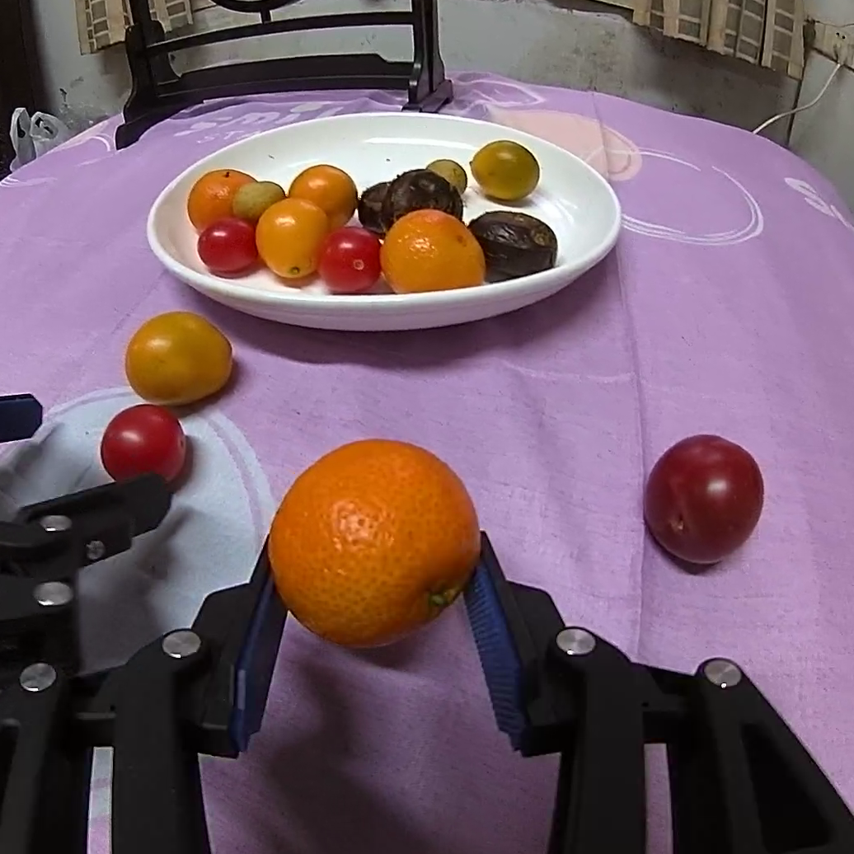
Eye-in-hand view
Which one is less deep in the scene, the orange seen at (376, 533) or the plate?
The orange.
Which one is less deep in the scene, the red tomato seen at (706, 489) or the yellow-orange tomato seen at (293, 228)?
The red tomato.
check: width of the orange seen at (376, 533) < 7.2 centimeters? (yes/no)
Yes.
